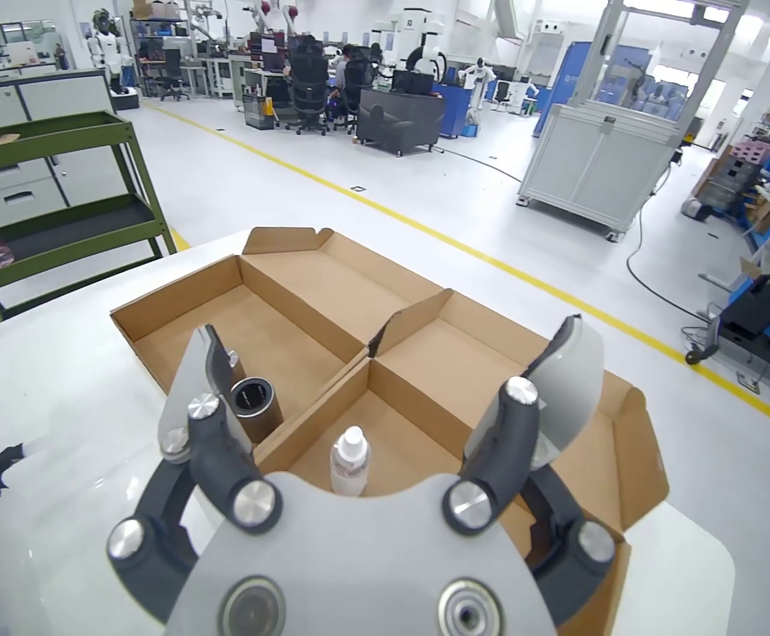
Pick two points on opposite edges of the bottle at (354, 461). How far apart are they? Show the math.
Actual size: about 3.7 cm
Opposite edges: (329, 461), (370, 461)
Apparent size = 370 - 329 = 41 px
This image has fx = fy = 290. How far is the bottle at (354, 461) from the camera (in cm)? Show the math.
Distance from the camera = focal length * actual size / apparent size = 290 * 3.7 / 41 = 26.2 cm
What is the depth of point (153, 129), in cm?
374.9
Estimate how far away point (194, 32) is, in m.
4.811
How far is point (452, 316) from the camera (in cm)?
51.9
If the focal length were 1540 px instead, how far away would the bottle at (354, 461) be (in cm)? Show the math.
Distance from the camera = focal length * actual size / apparent size = 1540 * 3.7 / 41 = 139.0 cm
